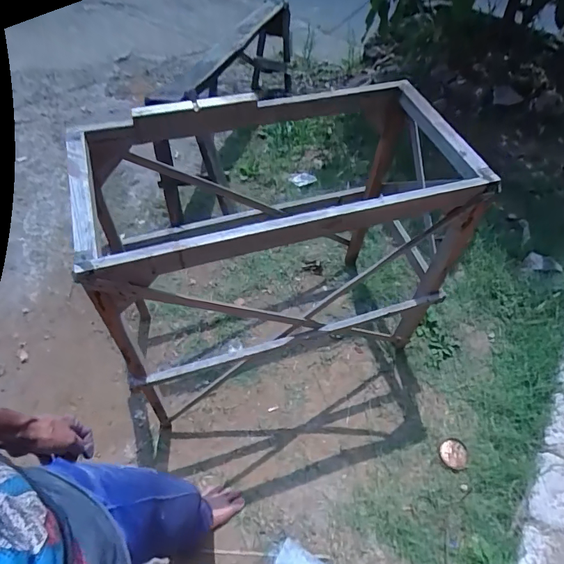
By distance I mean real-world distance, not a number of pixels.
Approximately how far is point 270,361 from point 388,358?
0.427m

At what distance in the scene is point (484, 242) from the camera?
182.2 centimetres

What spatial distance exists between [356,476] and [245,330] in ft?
2.014

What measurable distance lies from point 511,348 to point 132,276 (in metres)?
1.396

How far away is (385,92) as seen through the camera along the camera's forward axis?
1091 mm

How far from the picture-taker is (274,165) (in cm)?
207.3

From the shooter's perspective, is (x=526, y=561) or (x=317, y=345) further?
(x=317, y=345)

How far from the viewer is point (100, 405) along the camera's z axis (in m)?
1.366

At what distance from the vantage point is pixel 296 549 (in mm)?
1105

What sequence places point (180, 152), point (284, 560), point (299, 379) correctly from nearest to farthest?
point (284, 560) < point (299, 379) < point (180, 152)

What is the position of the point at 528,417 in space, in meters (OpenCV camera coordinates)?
(0.810, 0.446, 1.359)

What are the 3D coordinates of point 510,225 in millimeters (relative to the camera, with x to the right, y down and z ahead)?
(1043, -260, 1889)

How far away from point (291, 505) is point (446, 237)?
2.868 ft

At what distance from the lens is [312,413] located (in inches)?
52.63

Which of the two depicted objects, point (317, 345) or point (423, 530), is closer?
point (423, 530)

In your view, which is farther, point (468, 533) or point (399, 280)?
point (399, 280)

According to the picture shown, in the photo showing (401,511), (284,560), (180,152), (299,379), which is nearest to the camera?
(284,560)

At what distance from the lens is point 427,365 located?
1.501 meters

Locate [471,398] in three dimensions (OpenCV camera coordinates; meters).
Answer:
(0.660, 0.405, 1.436)

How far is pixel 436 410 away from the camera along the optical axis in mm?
1414

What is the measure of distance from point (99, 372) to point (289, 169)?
1307mm

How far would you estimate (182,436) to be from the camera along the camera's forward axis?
1309 millimetres

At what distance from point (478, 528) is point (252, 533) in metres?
0.645
